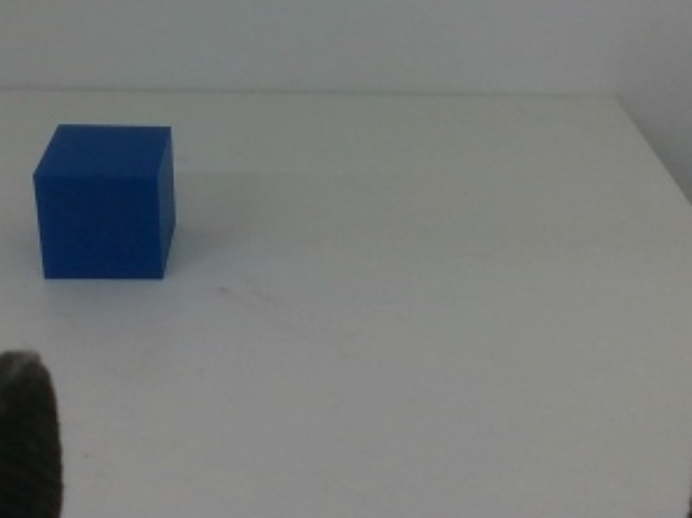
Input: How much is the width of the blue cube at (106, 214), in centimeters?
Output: About 5.7 cm
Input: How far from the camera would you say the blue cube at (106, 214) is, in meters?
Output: About 0.450 m
